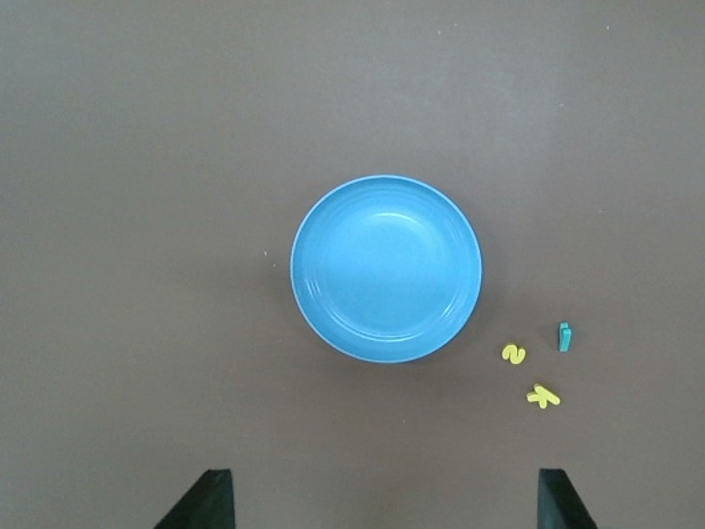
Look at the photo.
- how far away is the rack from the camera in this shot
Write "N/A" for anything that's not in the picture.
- N/A
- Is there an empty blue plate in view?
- yes
